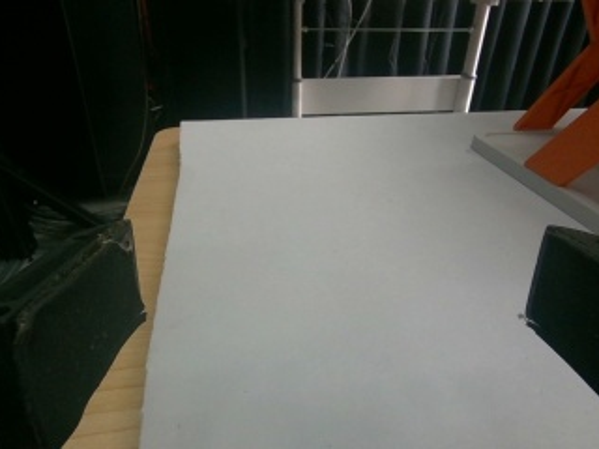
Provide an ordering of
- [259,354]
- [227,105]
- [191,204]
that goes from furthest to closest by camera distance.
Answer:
[227,105] > [191,204] > [259,354]

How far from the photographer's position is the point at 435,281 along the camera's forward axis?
20.7 centimetres

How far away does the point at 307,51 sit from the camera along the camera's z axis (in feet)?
6.325

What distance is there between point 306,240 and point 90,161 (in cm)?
150.9

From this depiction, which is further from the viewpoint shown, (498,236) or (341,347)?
(498,236)

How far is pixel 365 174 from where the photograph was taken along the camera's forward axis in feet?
1.048

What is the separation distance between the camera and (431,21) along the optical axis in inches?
79.87

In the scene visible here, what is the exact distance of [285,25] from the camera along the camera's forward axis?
1.731 metres

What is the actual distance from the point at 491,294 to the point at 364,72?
2057 millimetres

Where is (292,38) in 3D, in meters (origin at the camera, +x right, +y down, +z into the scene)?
(-0.029, -0.817, 1.769)

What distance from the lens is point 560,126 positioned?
39.0 centimetres

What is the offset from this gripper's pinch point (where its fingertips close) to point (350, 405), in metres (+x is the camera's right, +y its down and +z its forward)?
(0.009, 0.059, 0.033)

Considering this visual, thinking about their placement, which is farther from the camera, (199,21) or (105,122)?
(199,21)

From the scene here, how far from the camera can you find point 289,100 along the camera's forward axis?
1.887 metres

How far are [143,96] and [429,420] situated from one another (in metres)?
1.505

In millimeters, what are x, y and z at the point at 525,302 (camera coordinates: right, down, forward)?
(108, 37, 194)

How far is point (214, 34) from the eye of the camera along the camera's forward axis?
1.595 meters

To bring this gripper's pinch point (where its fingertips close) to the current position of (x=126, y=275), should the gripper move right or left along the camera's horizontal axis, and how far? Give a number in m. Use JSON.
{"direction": "left", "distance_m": 0.047}

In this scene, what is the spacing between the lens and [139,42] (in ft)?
4.420

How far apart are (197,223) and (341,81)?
6.149 feet

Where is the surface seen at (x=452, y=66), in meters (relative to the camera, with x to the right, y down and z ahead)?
(0.790, -0.820, 2.099)

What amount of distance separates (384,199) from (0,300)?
24.9 cm

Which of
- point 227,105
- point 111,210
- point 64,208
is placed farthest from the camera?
point 227,105

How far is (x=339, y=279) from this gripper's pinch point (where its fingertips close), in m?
0.098

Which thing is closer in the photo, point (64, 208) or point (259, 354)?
point (259, 354)

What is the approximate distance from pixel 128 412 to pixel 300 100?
188.2 cm

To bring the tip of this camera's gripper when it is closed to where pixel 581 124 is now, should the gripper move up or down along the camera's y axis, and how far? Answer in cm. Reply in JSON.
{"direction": "up", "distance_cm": 6.9}
